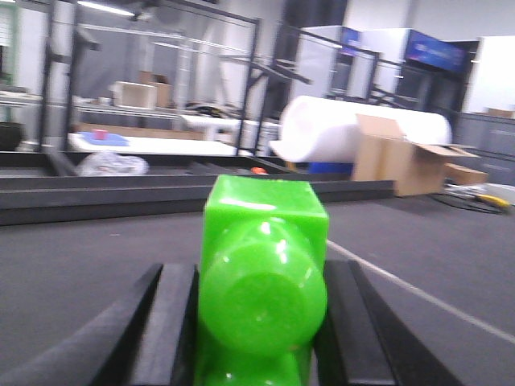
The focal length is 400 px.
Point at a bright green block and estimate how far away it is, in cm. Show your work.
Pixel: (263, 297)
Edge pixels: (199, 280), (323, 284)
Apparent size = sqrt((323 - 199)^2 + (284 - 280)^2) = 124 px
Real size: about 3.3 cm
Distance from the camera = focal length * real size / apparent size = 400 * 3.3 / 124 = 10.6 cm
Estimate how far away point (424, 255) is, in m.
1.089
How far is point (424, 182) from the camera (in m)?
1.810
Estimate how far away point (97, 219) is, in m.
1.035
